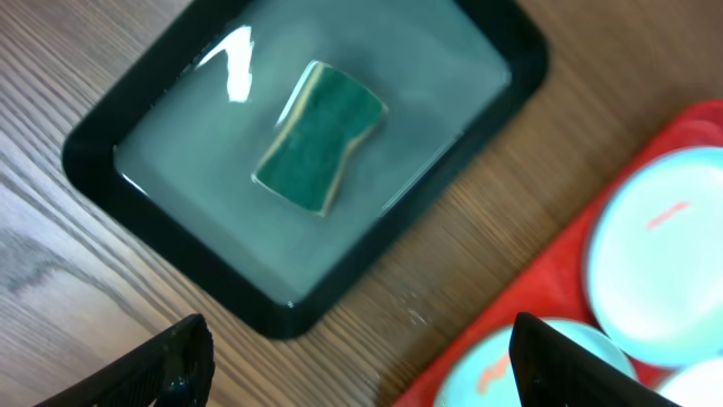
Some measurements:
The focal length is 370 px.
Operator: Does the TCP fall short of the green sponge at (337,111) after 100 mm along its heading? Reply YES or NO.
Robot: YES
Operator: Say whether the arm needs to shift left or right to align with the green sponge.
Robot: In this image, the green sponge sits on the gripper's left.
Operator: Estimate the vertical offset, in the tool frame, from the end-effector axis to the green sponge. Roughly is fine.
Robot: For the arm to point straight at the green sponge, its up/down shift in the gripper's own frame is 22 mm up.
